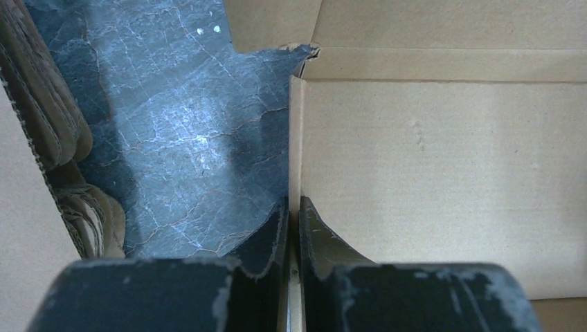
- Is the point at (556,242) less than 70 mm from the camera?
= No
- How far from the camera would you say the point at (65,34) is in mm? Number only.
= 121
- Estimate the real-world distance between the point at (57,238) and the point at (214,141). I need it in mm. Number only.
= 69
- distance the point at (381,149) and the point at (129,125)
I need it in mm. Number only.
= 119
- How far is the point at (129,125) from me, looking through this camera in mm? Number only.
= 133
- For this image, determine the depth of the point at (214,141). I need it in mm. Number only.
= 141
